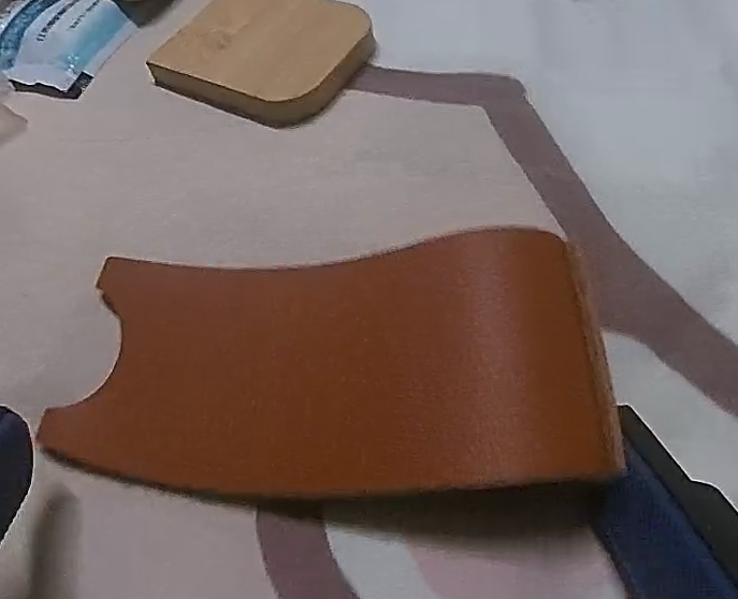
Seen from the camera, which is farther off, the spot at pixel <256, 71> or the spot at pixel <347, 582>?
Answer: That would be the spot at pixel <256, 71>.
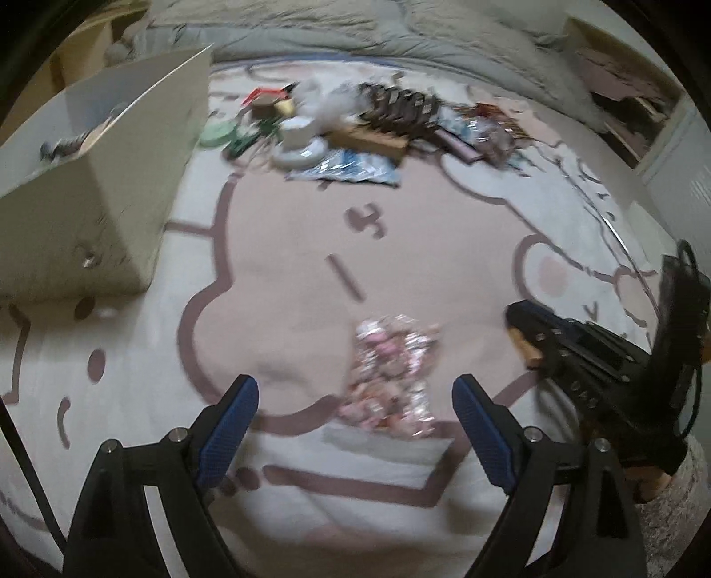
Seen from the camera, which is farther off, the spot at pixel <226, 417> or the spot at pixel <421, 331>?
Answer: That would be the spot at pixel <421, 331>.
